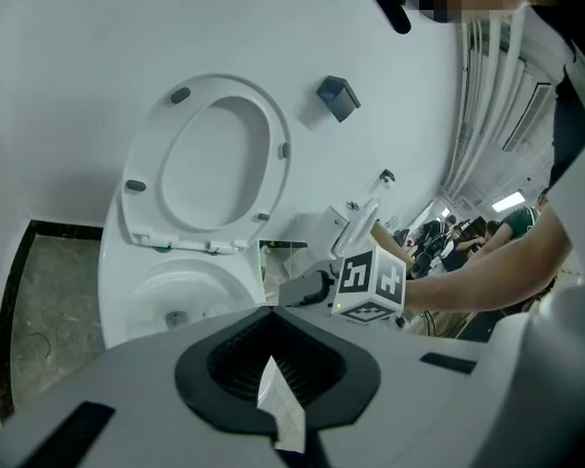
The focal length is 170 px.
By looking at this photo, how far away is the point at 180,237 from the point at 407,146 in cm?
189.0

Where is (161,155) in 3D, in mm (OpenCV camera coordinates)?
(-240, -147, 236)

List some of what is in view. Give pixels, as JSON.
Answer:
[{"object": "small white scrap", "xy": [280, 411]}]

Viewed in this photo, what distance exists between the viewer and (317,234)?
1.144m

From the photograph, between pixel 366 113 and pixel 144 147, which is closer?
pixel 144 147

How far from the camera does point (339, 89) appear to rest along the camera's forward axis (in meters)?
0.548

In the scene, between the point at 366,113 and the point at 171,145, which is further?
the point at 366,113

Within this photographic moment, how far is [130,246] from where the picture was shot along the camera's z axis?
0.280 m

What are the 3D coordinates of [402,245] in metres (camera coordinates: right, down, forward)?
(1.504, 0.165, 2.157)

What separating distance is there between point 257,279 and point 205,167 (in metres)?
0.343

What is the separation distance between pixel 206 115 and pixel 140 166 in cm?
16.5

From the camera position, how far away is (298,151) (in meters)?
0.805

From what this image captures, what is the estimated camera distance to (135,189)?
227 mm

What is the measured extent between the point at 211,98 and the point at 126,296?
0.423 meters

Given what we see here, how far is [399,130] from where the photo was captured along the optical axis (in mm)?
1122

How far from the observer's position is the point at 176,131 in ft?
0.760

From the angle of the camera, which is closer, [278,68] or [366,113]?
[278,68]

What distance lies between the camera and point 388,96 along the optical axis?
809mm
